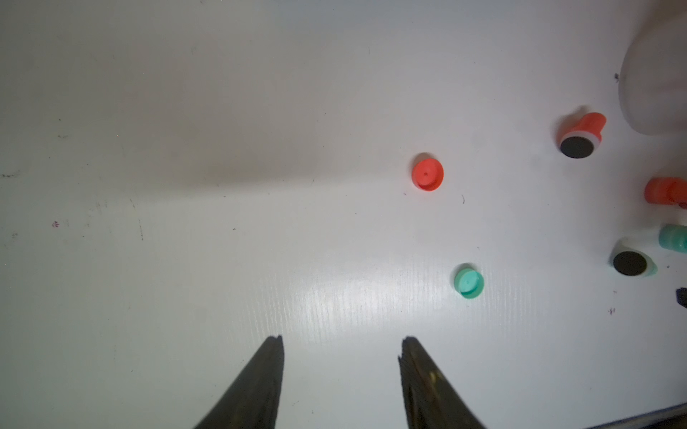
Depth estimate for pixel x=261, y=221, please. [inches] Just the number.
7.8
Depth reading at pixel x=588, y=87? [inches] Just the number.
8.8
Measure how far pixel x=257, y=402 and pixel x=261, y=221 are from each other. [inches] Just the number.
5.7
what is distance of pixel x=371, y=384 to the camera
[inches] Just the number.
9.2
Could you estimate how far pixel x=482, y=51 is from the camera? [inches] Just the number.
8.1
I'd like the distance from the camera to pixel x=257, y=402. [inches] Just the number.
2.7
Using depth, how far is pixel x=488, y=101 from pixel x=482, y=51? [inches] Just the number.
1.5
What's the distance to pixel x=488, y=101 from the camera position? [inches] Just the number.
8.3
